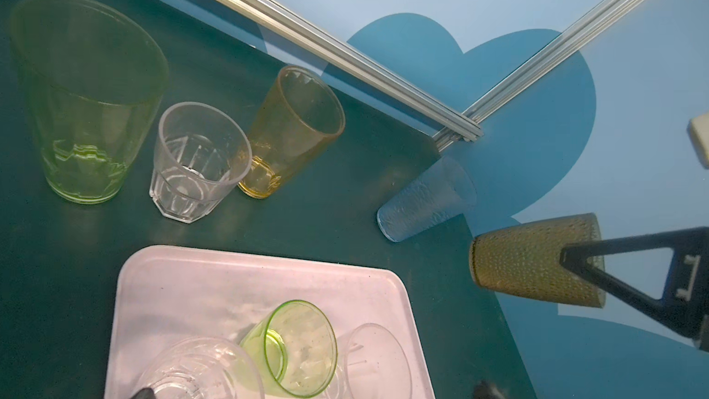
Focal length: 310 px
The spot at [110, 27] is 13.1 centimetres above the table.
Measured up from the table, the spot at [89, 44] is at 11.7 centimetres.
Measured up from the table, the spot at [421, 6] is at 18.1 centimetres.
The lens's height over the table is 30.5 centimetres.
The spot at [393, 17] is 14.5 centimetres above the table.
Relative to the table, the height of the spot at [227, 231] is 0.0 centimetres.
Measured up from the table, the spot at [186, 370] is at 0.0 centimetres.
